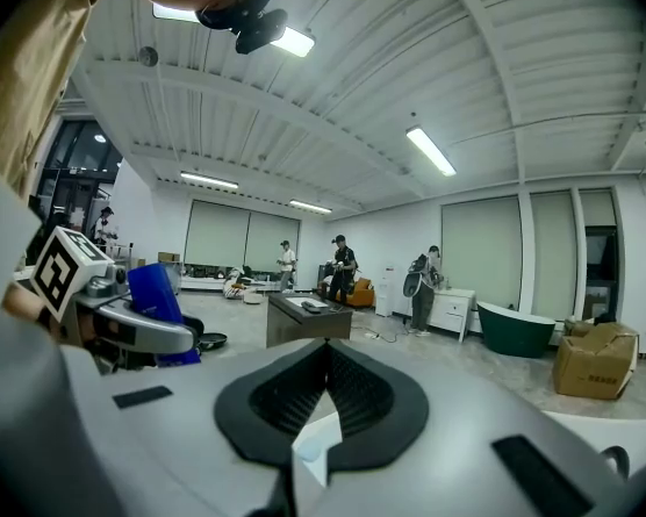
further back: the surface at (268,260) or the surface at (249,322) ... the surface at (268,260)
viewer distance to the surface at (357,289) ... 4.15 m
distance camera to the surface at (295,135) ... 2.15 m
Euclidean distance the surface at (268,260) to the surface at (357,289) ... 2.84 m
farther from lens, the surface at (229,139) or the surface at (198,178) ... the surface at (198,178)
